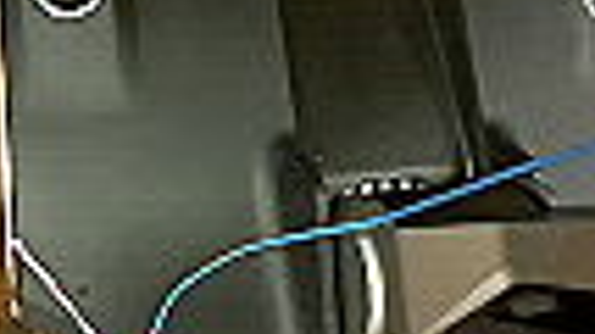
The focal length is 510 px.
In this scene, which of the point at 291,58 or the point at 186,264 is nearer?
the point at 186,264

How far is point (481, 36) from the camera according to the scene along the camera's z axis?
0.514 metres

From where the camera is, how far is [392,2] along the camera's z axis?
0.525 m

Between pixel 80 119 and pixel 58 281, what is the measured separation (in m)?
0.122

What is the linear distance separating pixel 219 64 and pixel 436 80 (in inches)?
8.66

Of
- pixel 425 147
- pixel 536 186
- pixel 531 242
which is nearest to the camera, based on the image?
pixel 531 242

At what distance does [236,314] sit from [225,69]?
197 mm

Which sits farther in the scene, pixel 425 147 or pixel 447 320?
pixel 425 147

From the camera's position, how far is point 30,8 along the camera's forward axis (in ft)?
1.237

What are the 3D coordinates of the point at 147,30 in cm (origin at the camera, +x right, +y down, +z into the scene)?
(-12.1, -10.9, 40.5)

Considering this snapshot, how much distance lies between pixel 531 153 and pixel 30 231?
0.463 meters

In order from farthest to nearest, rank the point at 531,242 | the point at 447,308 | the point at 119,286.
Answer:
1. the point at 119,286
2. the point at 447,308
3. the point at 531,242

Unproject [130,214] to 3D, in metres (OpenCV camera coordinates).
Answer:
(-0.127, 0.036, 0.376)

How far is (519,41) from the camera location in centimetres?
52.8

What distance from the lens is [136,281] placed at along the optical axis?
368 mm

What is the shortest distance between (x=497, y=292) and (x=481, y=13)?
335 millimetres

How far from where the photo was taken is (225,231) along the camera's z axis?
1.285ft

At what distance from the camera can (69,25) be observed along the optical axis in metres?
0.385

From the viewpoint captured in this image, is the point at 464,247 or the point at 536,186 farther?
the point at 536,186

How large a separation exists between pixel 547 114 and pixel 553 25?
0.094 m

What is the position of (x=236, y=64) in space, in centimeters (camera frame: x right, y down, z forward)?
(-5.1, -8.5, 42.1)

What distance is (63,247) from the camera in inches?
14.12

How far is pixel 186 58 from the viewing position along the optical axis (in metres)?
0.410
